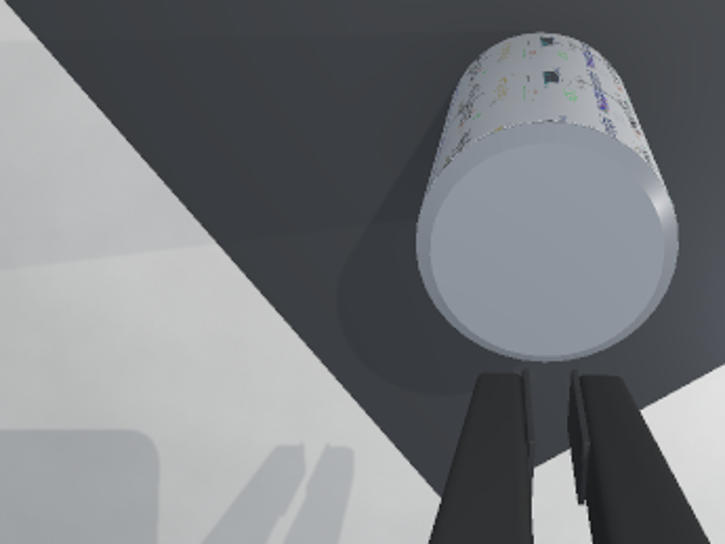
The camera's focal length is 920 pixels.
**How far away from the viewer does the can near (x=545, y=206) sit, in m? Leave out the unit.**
0.219

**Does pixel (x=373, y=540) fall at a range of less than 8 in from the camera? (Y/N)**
N

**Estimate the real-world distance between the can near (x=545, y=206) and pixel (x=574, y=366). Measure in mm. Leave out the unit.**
171

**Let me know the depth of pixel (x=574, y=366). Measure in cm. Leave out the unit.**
37.5

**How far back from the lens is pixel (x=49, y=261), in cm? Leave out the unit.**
39.3

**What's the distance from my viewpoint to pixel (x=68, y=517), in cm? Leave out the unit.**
45.2

